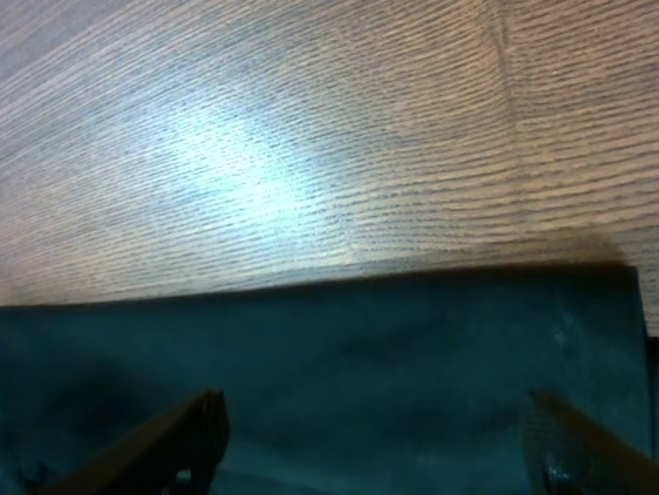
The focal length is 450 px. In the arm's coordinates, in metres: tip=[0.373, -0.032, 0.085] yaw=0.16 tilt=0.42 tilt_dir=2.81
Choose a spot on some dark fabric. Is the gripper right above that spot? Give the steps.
Dark fabric: at (375, 371)
Spot straight below the gripper: (457, 285)
Gap right in the image ~ -0.035 m
Gap up in the image ~ -0.045 m
Image right, in the arm's axes = (cos(yaw), sin(yaw)) = (cos(0.16), sin(0.16)) = (0.987, 0.159)
Image up, in the arm's axes = (-sin(yaw), cos(yaw)) = (-0.159, 0.987)
Move = gap right * image right + gap up * image up = -0.035 * (0.987, 0.159) + (-0.045) * (-0.159, 0.987) = (-0.027, -0.050) m
Target = tip + move = (0.373, -0.032) + (-0.027, -0.050) = (0.346, -0.082) m
Distance to move = sqrt((-0.027)**2 + (-0.050)**2) = 0.057 m
Lined up (within 0.02 m)? 0.057 >= 0.02, so no
